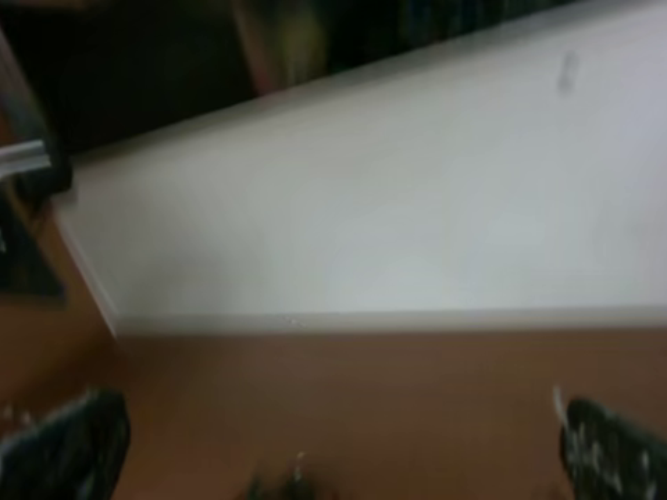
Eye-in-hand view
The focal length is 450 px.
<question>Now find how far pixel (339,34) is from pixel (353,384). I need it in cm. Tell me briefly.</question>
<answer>The actual distance between pixel (353,384) and pixel (339,34) is close to 48 centimetres.</answer>
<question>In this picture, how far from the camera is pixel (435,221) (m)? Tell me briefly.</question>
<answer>Pixel (435,221) lies at roughly 0.67 metres from the camera.</answer>
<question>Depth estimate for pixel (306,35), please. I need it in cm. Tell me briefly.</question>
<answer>Seen from the camera, pixel (306,35) lies at a depth of 63 centimetres.</answer>
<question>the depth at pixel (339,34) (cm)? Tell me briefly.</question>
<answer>Relative to the camera, pixel (339,34) sits at a depth of 61 centimetres.</answer>
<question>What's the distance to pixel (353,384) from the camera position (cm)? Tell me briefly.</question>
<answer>In camera coordinates, pixel (353,384) has a depth of 64 centimetres.</answer>
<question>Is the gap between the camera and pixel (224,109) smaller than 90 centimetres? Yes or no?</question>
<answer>yes</answer>
